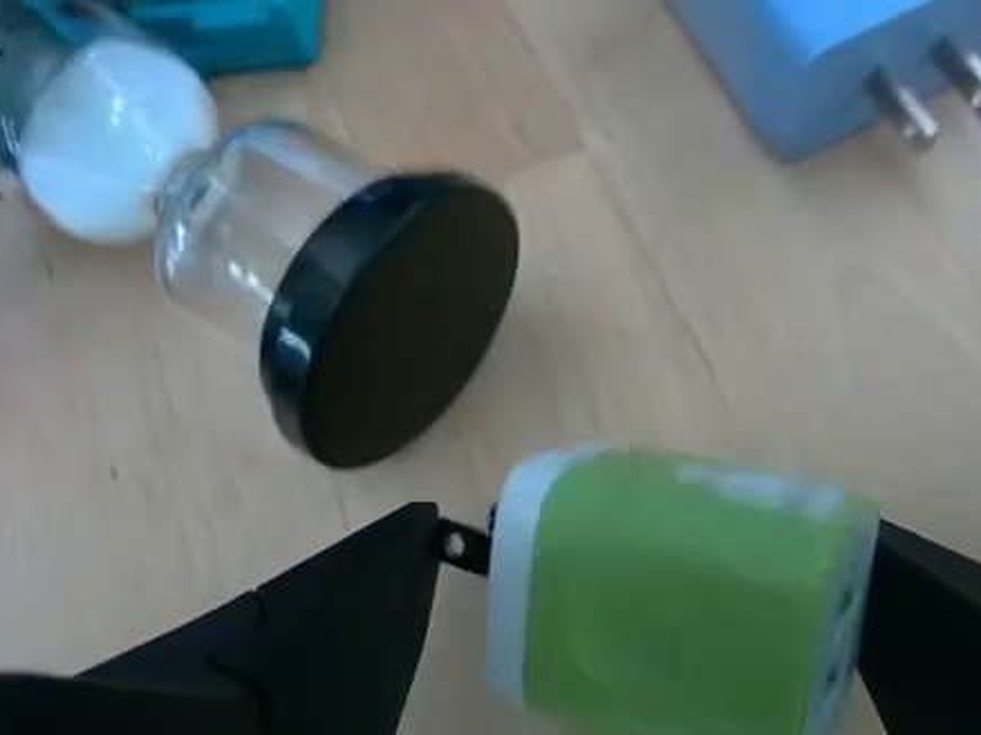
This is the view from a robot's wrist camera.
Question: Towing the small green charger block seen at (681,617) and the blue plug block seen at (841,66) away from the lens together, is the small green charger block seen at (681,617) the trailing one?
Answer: yes

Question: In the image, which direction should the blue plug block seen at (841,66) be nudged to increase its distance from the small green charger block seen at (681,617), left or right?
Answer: right

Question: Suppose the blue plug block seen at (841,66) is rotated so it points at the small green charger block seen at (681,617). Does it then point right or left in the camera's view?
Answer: left

